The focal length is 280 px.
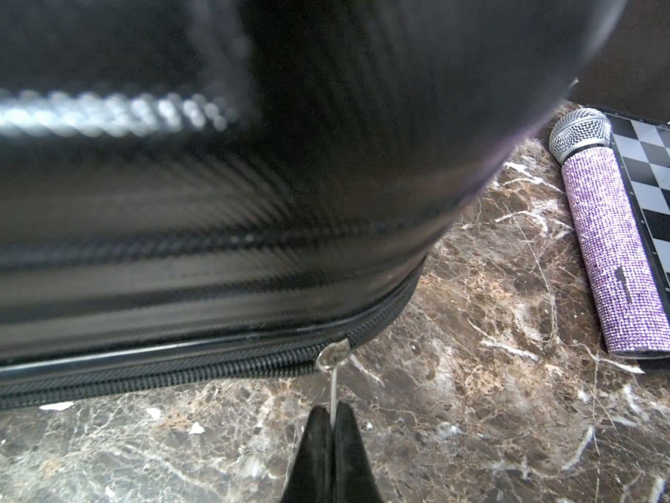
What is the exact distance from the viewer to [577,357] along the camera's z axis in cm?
23.9

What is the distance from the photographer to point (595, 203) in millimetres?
274

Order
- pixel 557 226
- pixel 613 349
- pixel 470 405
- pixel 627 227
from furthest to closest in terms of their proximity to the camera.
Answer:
1. pixel 557 226
2. pixel 627 227
3. pixel 613 349
4. pixel 470 405

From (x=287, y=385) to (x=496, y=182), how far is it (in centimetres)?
28.4

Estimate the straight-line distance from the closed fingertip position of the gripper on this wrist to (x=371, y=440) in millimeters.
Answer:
116

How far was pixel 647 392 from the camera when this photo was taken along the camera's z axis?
0.24 meters

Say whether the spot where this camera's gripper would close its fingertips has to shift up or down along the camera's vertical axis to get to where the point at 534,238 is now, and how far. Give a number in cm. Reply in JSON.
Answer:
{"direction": "up", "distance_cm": 6.5}

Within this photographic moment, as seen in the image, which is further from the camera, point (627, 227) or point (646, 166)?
point (646, 166)

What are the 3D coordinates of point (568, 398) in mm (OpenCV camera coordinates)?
(182, 107, 223)

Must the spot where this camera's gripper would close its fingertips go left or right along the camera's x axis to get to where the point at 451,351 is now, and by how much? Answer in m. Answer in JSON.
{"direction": "right", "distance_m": 0.093}

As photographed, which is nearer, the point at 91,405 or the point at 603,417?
the point at 91,405

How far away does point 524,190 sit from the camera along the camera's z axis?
1.025 ft

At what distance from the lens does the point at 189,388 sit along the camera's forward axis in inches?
7.07

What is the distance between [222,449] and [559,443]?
9.33 inches

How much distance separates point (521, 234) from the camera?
285mm

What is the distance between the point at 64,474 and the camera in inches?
5.97

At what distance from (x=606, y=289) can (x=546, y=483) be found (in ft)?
0.51

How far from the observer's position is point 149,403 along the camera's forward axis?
17.3 cm

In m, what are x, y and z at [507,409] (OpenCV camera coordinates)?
(0.128, 0.109, 0.212)

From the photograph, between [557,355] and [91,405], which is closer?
[91,405]

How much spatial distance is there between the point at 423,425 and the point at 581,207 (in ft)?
0.83

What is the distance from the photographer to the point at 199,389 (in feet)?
0.59

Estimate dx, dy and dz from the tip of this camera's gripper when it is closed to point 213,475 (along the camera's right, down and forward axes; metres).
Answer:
(-0.070, 0.072, 0.070)

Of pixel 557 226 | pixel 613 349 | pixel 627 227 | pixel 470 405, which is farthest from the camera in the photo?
pixel 557 226

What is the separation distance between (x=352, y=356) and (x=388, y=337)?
3.2cm

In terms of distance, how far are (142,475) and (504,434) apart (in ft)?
0.78

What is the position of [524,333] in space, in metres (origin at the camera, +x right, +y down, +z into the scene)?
(0.158, 0.064, 0.240)
